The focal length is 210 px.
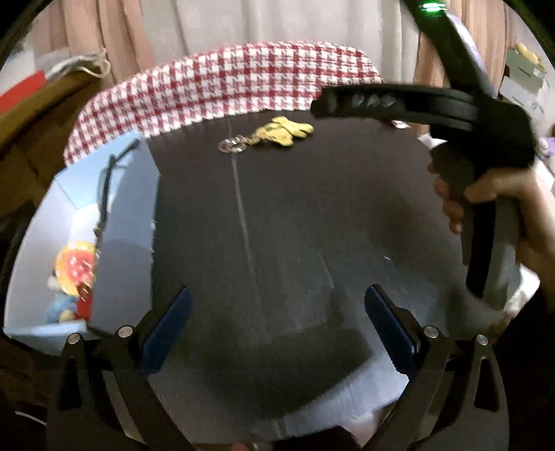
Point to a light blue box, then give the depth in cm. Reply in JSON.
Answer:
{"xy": [132, 215], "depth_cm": 13.6}

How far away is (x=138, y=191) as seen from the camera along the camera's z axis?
0.157 meters

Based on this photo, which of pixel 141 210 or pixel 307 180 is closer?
pixel 141 210

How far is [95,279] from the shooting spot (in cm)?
7.6

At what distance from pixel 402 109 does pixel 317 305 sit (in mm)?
127

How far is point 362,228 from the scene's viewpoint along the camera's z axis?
171mm

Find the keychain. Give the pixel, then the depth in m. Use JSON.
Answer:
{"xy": [284, 130], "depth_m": 0.251}

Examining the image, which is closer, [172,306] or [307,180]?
[172,306]

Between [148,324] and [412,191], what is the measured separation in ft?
0.834

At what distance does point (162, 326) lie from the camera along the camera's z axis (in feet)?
0.240

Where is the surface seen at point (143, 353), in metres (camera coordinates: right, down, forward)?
(-0.048, 0.045, 0.056)

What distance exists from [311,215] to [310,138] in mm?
135

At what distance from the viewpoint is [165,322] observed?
7.7 centimetres

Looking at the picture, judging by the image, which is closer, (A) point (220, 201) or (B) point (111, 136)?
(A) point (220, 201)

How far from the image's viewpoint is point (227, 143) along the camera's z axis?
264mm

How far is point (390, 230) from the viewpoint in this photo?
16.9cm

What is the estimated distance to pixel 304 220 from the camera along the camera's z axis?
17.8 centimetres

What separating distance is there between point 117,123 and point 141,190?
0.259 meters

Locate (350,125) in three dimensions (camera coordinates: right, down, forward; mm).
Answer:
(116, -162, 292)
